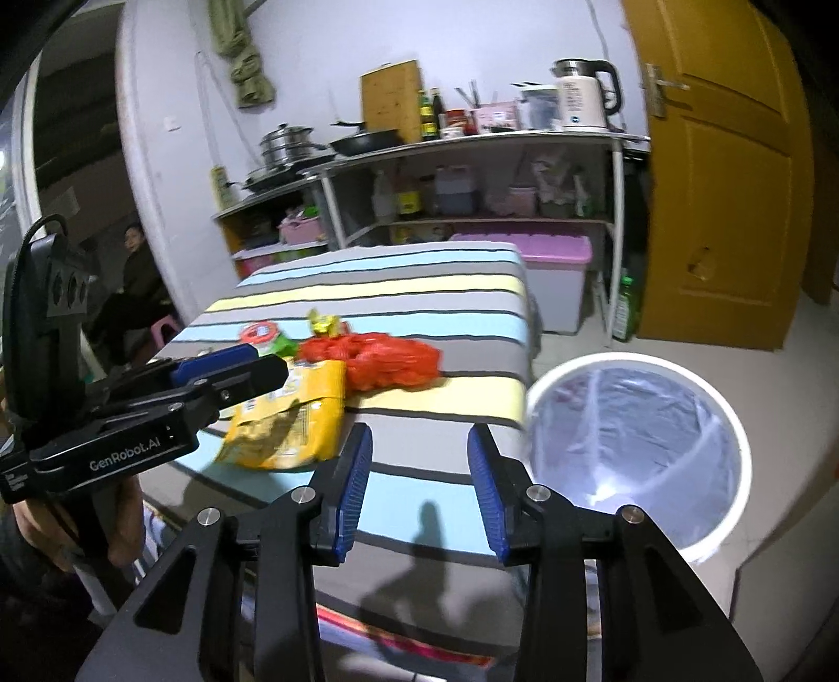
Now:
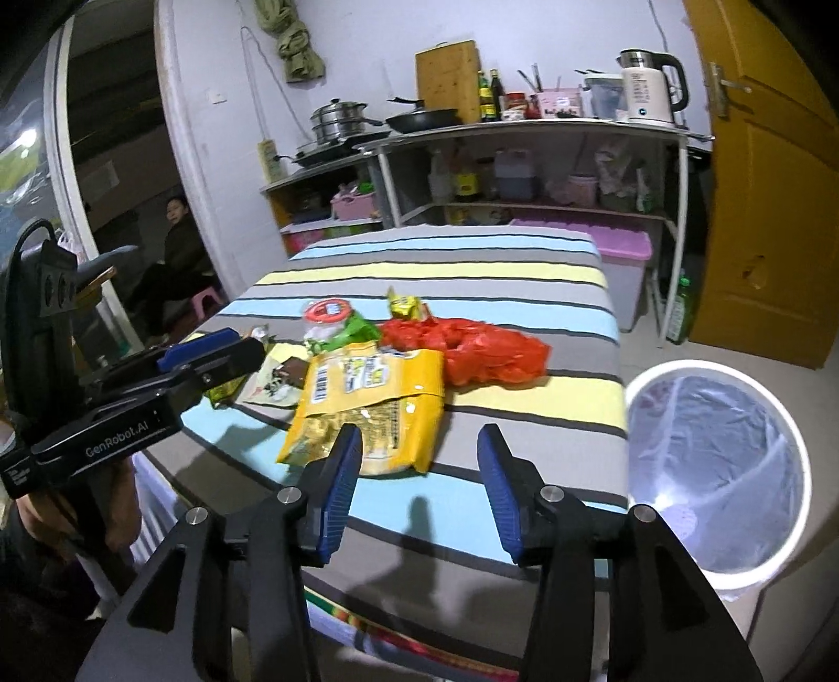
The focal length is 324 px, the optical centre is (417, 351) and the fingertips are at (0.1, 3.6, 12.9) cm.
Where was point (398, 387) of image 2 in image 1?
[306, 394]
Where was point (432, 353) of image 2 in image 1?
[335, 363]
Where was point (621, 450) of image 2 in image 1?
[515, 440]
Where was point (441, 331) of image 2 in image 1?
[343, 343]
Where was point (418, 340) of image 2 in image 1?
[324, 352]
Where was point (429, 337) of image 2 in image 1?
[334, 349]
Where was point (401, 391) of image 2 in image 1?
[308, 397]
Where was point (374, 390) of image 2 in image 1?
[288, 398]
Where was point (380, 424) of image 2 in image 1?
[294, 425]
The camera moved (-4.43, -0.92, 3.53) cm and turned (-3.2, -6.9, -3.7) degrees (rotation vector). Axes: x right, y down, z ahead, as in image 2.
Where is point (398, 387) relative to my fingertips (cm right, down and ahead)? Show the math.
In image 1: (306, 394)
Lens distortion: too large to triangulate
Estimated depth ≈ 21.0 cm
Right of the camera = (x − centre x) × depth ÷ focal length = (398 − 417) × 21.0 ÷ 324 = -1.2 cm
Down from the camera = (y − centre y) × depth ÷ focal length = (387 − 351) × 21.0 ÷ 324 = 2.3 cm
From the fingertips = (right, down, depth) − fingertips = (-1.2, 2.3, 21.0) − (0.1, 3.6, 12.9) = (-1.3, -1.3, 8.1) cm
Between the fingers? no
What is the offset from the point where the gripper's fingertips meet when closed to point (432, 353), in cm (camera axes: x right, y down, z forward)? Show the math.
In image 1: (335, 363)
Lens distortion: small
With the camera's turn undone = (335, 363) rotated by (3.2, 6.9, 3.7) degrees = (375, 341)
Parallax in x = 375 − 432 = -57 px
Pixels from centre = 375 − 417 = -42 px
Depth = (focal length × move right − pixels from centre × move ahead) ÷ parallax = (324 × (-4.43) − (-42) × 3.53) ÷ (-57) = (-1435.32 − (-148.26)) ÷ (-57) = -1287.06 ÷ (-57) = 22.6 cm
Right of the camera = (x − centre x) × depth ÷ focal length = (432 − 417) × 22.6 ÷ 324 = 1.0 cm
Down from the camera = (y − centre y) × depth ÷ focal length = (353 − 351) × 22.6 ÷ 324 = 0.1 cm
From the fingertips = (right, down, depth) − fingertips = (1.0, 0.1, 22.6) − (0.1, 3.6, 12.9) = (0.9, -3.5, 9.7) cm
Between the fingers? no
